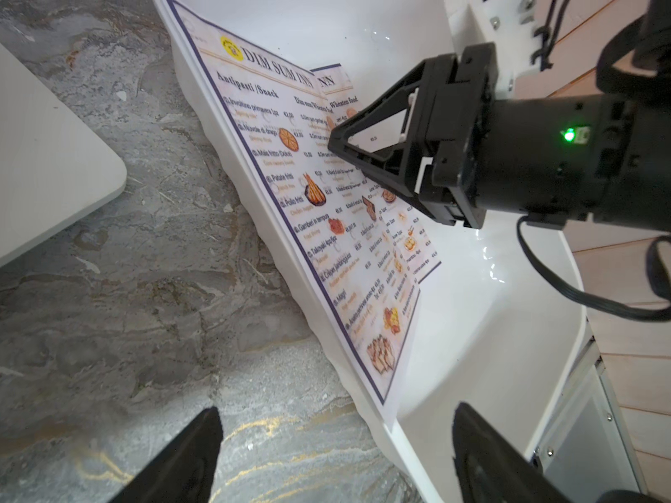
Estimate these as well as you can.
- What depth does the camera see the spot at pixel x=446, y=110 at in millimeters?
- Approx. 139 mm
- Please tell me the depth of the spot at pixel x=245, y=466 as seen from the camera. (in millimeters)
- Approx. 170 mm
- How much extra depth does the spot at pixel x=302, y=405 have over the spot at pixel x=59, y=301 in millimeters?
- Approx. 49 mm
